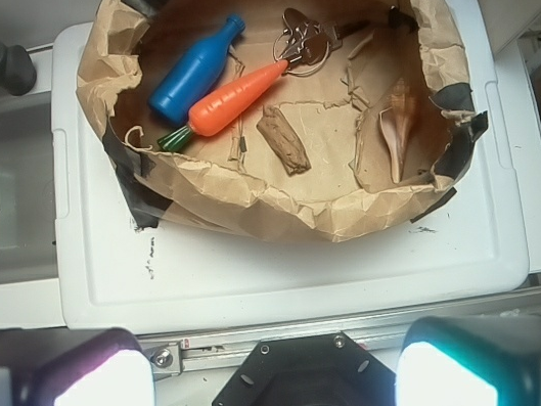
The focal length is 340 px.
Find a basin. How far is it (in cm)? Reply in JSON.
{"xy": [5, 205], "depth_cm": 30.2}
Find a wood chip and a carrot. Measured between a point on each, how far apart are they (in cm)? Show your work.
Wood chip: at (283, 139), depth ≈ 29.3 cm
Carrot: at (237, 96), depth ≈ 28.1 cm
Difference across the image ≈ 5.1 cm
Depth difference = 29.3 - 28.1 = 1.2 cm
Straight-line distance = √(difference across the image² + depth difference²) = √(5.1² + 1.2²) = 5.2 cm
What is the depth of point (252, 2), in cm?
29.7
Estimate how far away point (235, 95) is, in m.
0.280
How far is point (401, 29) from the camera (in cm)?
28.2
